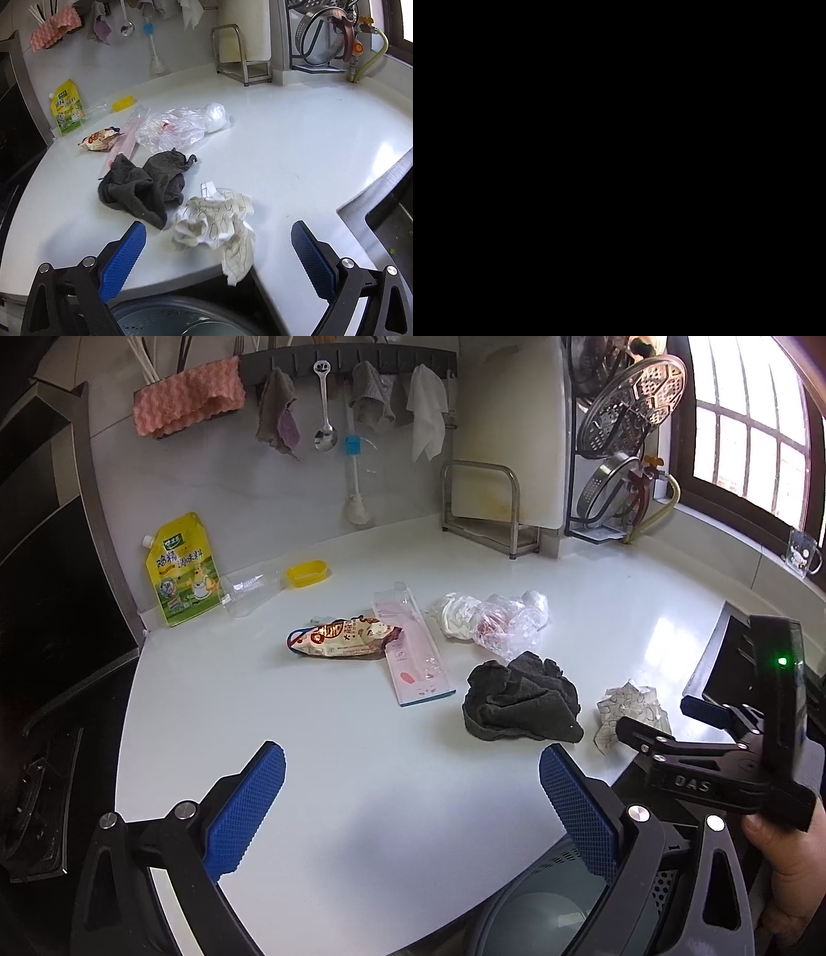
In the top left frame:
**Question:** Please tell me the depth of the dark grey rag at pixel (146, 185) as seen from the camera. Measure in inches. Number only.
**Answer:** 6.9

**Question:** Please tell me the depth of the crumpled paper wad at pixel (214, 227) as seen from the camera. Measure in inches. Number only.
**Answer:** 4.7

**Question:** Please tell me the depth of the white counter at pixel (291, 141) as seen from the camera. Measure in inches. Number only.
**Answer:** 9.0

